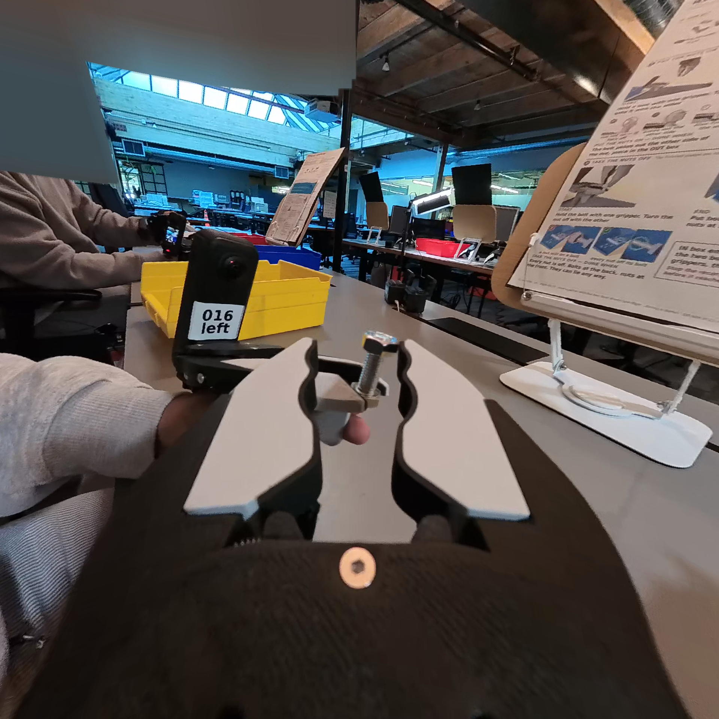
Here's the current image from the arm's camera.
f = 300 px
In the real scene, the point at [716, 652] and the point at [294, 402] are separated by 0.29 m, point to point.
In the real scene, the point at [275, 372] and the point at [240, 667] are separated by 0.07 m, point to point.
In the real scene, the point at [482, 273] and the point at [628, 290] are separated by 1.86 m, point to point.
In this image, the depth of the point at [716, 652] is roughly 0.18 m.
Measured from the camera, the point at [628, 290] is 0.33 m away.
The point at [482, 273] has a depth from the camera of 2.04 m.
